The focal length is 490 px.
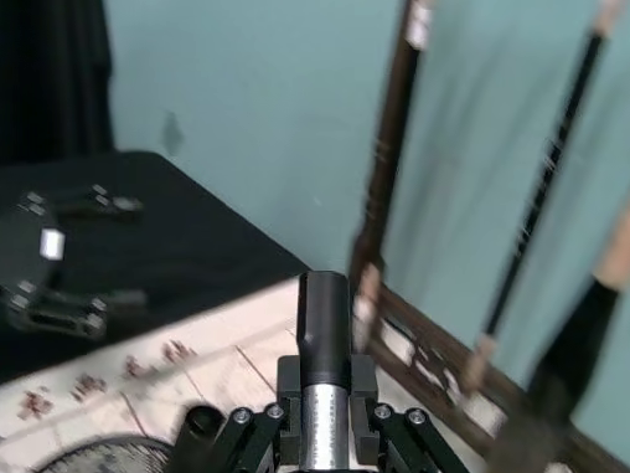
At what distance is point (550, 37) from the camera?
397 millimetres

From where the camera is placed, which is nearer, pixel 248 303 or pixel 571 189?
pixel 571 189

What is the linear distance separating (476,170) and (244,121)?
0.405 m

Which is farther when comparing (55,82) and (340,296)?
(55,82)

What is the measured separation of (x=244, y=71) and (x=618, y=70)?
1.655ft

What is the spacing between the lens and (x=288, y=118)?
2.242 feet

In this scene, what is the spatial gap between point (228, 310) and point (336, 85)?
0.301 m

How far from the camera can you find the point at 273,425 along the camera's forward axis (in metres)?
0.142

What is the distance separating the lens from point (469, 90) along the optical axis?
0.469 m

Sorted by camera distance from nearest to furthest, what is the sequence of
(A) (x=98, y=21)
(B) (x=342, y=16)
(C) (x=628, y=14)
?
(C) (x=628, y=14)
(B) (x=342, y=16)
(A) (x=98, y=21)

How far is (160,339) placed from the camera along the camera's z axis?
0.521 m

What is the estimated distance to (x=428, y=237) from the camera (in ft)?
1.866

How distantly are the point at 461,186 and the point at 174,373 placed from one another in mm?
349

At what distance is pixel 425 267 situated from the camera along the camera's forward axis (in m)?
0.588

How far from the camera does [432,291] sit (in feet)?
1.950

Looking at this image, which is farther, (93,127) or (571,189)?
(93,127)

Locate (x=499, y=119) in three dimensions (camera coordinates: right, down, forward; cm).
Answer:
(17.2, -10.9, 45.5)

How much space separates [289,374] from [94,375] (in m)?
0.377

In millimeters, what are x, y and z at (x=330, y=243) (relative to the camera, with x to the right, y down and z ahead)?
(22, 10, 705)

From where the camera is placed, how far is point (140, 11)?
90.9 centimetres

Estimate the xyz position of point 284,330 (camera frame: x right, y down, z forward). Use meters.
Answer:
(-0.034, 0.106, 0.555)

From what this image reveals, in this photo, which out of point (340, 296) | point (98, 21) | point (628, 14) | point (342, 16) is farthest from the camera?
point (98, 21)

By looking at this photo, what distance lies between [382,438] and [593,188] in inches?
13.97
